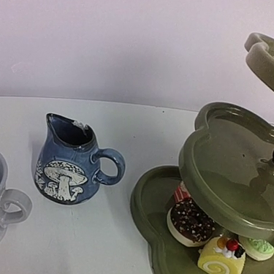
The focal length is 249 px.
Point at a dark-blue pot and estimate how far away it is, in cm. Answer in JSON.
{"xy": [68, 169], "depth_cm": 28.9}
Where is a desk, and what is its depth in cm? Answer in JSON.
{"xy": [89, 261], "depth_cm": 27.2}
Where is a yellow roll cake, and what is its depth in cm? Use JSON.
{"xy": [221, 261], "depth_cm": 27.2}
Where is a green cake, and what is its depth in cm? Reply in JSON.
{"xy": [260, 248], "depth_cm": 31.0}
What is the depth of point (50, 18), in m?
0.383
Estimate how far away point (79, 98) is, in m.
0.531
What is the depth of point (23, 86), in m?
0.468
